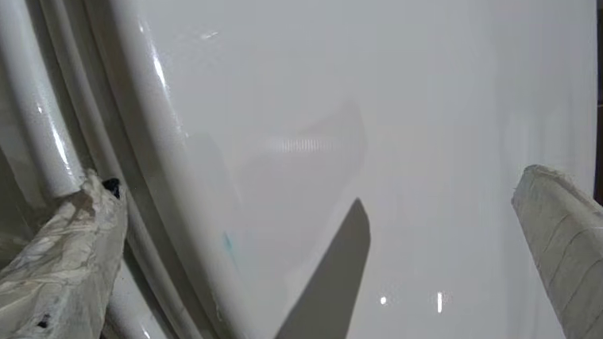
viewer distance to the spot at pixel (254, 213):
13 cm
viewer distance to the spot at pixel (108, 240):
10 cm
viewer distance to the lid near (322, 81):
15 cm
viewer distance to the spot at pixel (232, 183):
13 cm
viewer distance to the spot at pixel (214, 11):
13 cm
